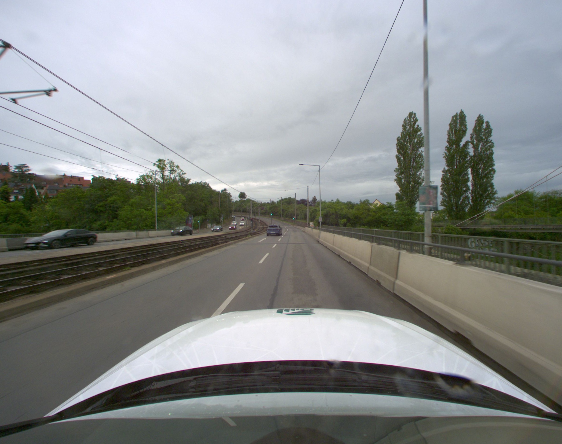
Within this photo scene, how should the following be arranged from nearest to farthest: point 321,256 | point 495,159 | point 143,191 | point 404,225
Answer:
point 321,256 → point 404,225 → point 495,159 → point 143,191

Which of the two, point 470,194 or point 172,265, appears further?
point 470,194

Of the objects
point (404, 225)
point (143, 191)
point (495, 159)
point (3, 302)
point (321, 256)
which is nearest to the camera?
point (3, 302)

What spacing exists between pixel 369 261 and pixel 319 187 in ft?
99.5

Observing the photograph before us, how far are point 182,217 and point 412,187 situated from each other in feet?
167

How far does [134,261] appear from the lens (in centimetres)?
1058

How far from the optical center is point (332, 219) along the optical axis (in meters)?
42.5

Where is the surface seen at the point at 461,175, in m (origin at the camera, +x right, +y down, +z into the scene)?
(40.02, -10.14, 48.30)

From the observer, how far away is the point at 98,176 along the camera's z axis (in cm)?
5292

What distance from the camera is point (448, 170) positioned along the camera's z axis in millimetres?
51370

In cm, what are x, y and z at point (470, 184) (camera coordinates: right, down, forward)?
(4114, -802, 4716)

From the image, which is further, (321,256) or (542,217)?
(542,217)

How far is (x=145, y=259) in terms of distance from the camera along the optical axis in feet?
33.0

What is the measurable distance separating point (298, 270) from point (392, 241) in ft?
17.3

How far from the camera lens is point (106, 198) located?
48458mm

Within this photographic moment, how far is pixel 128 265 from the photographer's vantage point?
8.72m

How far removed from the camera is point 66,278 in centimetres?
676

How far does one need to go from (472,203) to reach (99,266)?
65.7 meters

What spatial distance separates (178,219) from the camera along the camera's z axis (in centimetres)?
4505

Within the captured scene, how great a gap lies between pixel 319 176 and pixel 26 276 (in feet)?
109

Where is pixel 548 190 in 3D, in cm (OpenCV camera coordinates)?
(6904, -788, 5493)

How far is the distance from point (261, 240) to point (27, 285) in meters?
14.5

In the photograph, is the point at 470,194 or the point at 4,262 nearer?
the point at 4,262
